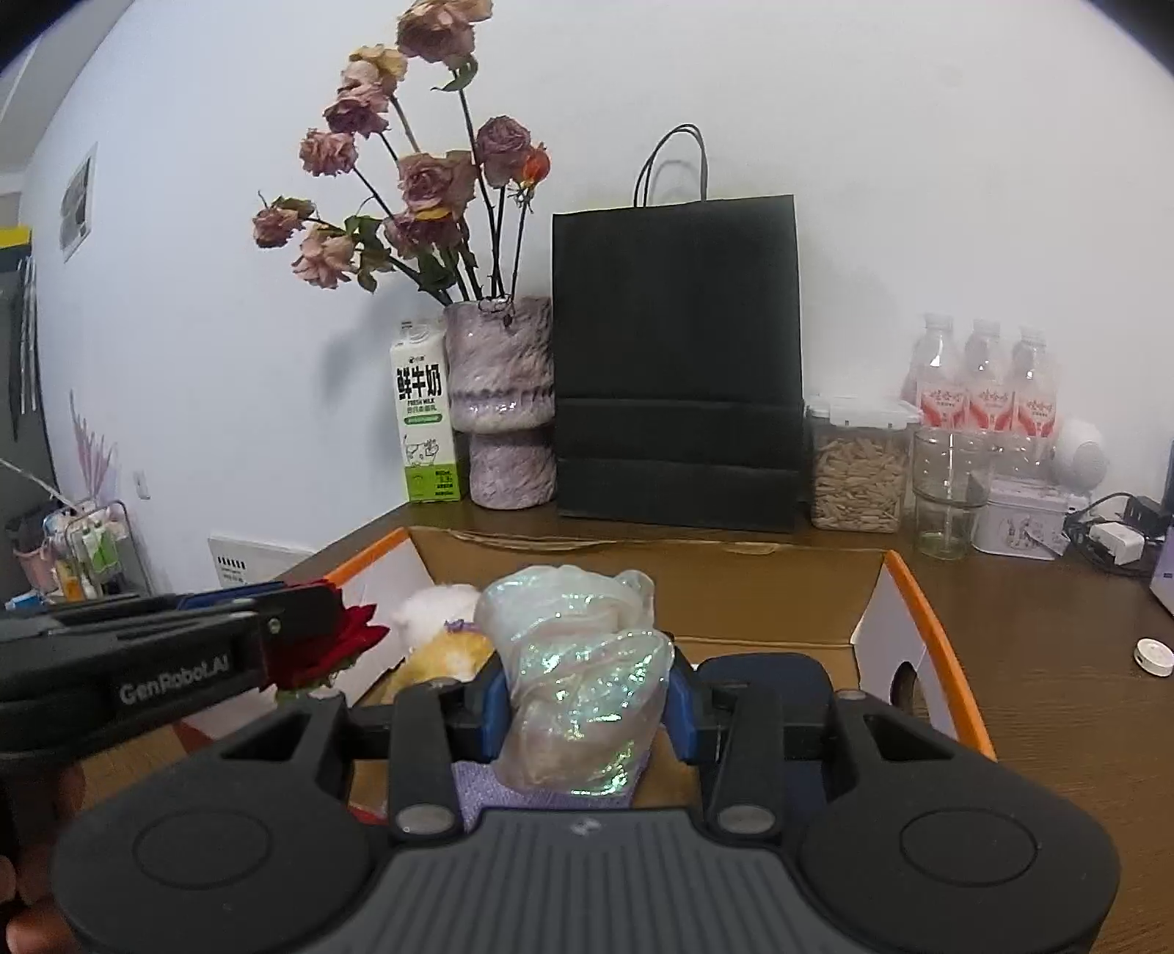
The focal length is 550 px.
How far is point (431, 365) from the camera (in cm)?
61.3
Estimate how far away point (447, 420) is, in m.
0.64
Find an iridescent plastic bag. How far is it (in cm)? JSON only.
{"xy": [585, 657], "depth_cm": 11.8}
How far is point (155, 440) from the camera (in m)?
1.06
